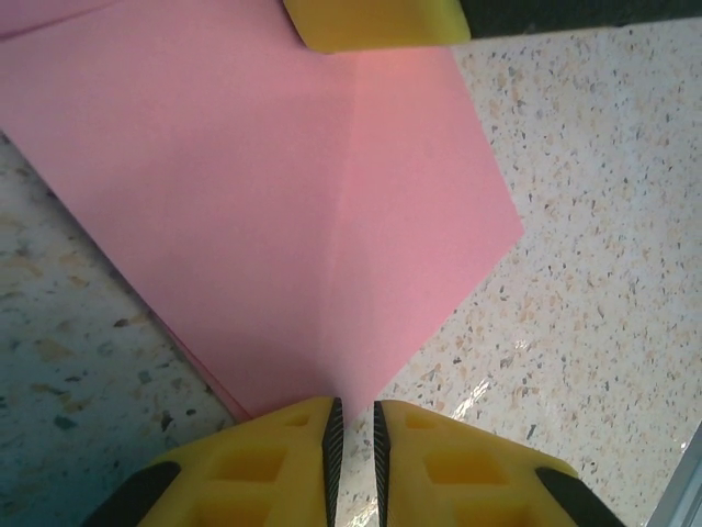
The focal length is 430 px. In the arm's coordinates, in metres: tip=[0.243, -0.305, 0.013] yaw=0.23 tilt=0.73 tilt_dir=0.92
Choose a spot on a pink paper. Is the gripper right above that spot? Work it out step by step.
Pink paper: at (303, 205)
Where the gripper would land: (346, 414)
Error right in the image ≈ -0.011 m
Error up in the image ≈ 0.046 m
Image right, in the arm's axes = (cos(yaw), sin(yaw)) = (cos(0.23), sin(0.23)) = (0.974, 0.228)
Image up, in the arm's axes = (-sin(yaw), cos(yaw)) = (-0.228, 0.974)
Move = error right × image right + error up × image up = -0.011 × (0.974, 0.228) + 0.046 × (-0.228, 0.974) = (-0.021, 0.042) m
Goal = tip + move = (0.243, -0.305) + (-0.021, 0.042) = (0.222, -0.263) m
Length of the move = √((-0.021)² + 0.042²) = 0.047 m
Lined up (within 0.02 m)? 0.047 ≥ 0.02, so no
